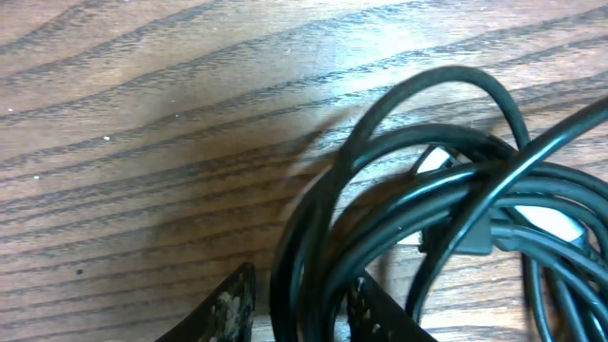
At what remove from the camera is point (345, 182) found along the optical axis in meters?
0.092

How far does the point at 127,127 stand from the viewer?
0.091 m

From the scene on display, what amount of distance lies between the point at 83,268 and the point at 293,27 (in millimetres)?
97

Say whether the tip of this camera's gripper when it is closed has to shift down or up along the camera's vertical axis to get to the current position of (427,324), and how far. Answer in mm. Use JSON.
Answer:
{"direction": "down", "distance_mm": 17}

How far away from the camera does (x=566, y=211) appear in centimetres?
9.2

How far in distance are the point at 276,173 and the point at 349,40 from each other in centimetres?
4.6

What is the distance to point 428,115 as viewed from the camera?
97 mm

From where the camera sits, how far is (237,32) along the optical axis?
0.298 feet

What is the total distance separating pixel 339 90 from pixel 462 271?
0.071 metres

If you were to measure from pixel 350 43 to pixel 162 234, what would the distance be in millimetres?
81

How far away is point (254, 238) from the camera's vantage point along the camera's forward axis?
96 millimetres

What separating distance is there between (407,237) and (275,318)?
45 mm

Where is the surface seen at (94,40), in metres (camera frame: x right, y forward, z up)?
(-0.061, 0.088, 0.038)

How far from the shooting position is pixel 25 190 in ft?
0.297

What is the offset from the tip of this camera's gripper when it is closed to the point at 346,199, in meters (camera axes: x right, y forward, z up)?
(0.014, 0.002, 0.025)

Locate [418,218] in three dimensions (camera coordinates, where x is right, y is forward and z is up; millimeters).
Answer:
(32, 87, -13)

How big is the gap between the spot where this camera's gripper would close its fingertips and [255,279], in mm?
15

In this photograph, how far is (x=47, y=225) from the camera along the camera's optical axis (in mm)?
92

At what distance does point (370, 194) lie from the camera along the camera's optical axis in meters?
0.097

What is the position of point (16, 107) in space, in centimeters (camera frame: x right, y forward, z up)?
(-8.3, 8.8, 1.9)

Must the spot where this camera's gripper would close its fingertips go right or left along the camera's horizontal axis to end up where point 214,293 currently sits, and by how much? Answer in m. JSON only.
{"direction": "left", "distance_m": 0.020}
